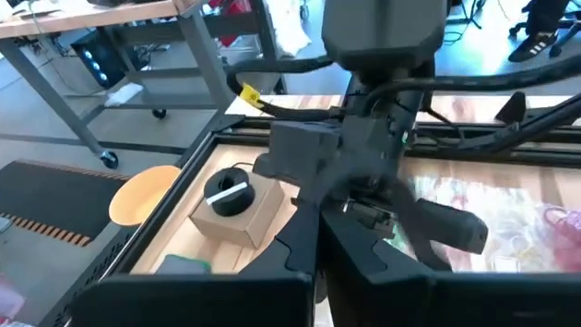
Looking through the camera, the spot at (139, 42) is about 210.7 cm away.
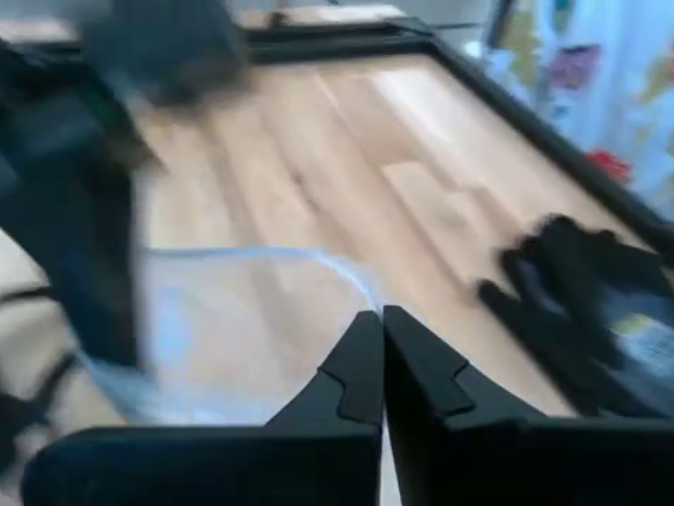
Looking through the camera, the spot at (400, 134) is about 49.0 cm away.
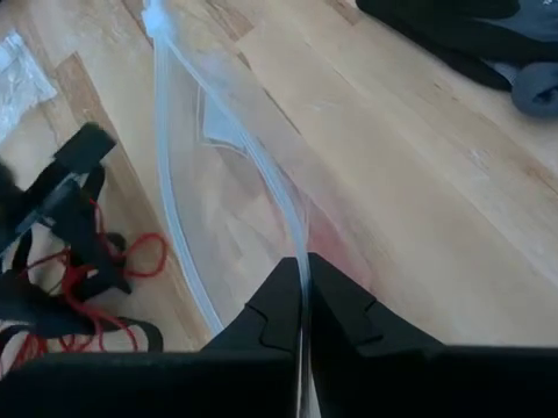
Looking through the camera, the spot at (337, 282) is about 8.3 cm away.
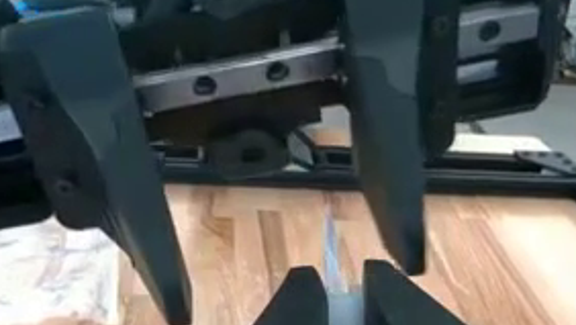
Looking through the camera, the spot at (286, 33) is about 18.5 cm away.
